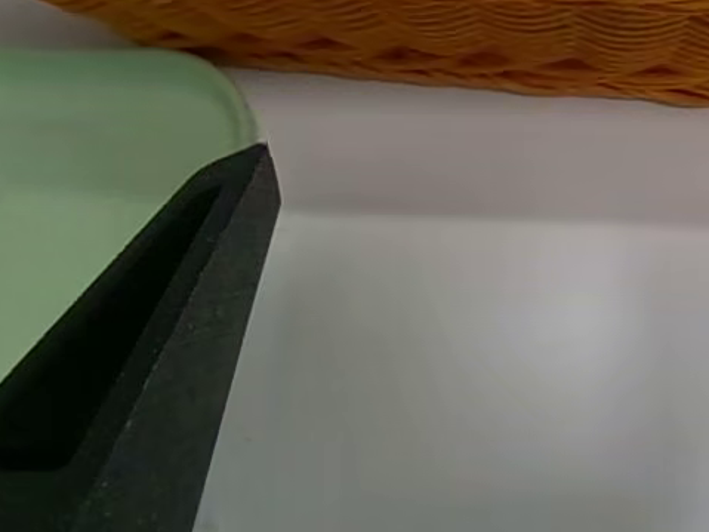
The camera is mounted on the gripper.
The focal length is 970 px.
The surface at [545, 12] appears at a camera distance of 22 centimetres.
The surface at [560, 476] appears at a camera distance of 23 centimetres.
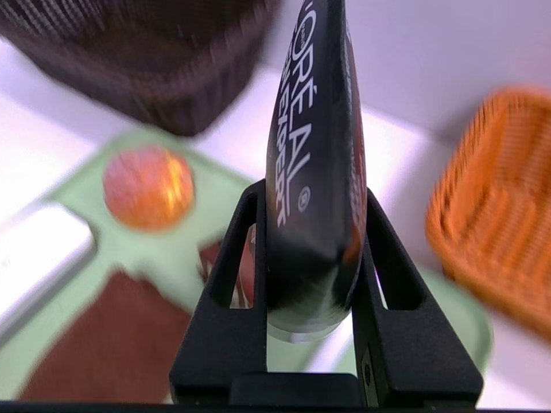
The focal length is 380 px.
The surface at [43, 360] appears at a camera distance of 22 centimetres.
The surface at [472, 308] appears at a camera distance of 29 centimetres.
